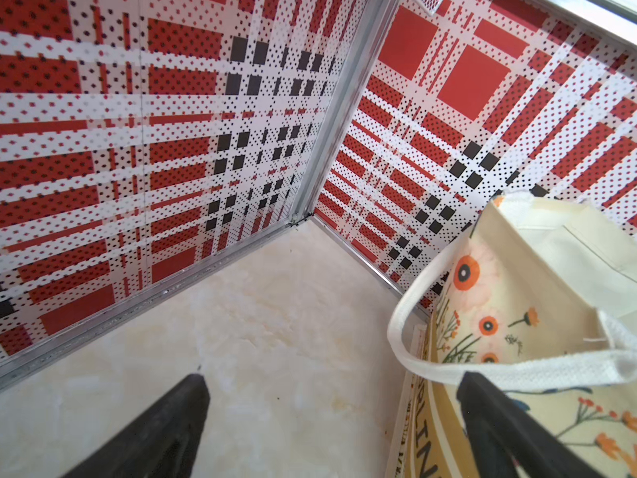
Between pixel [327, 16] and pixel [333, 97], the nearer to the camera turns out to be pixel [327, 16].
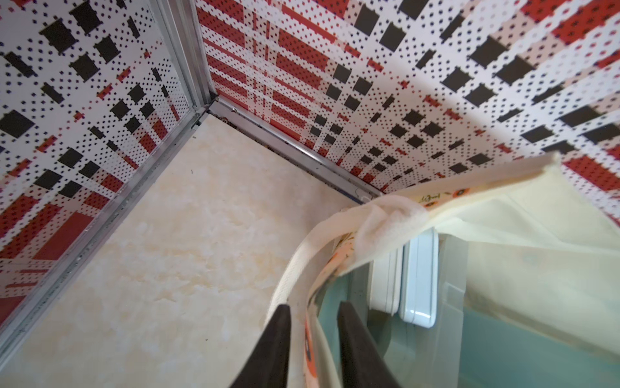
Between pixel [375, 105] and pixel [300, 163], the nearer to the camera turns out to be pixel [375, 105].
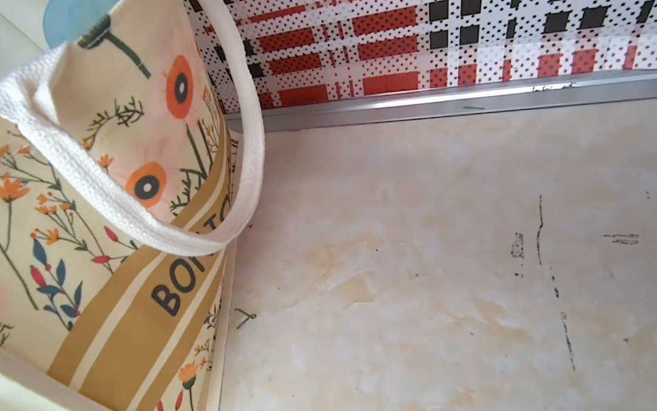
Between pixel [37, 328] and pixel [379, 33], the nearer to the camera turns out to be pixel [37, 328].
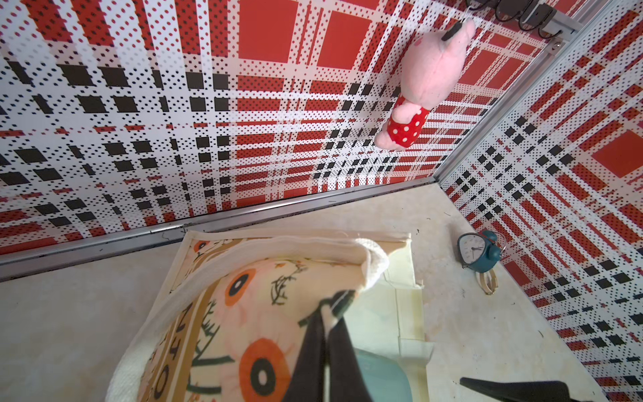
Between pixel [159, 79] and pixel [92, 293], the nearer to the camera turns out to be pixel [159, 79].
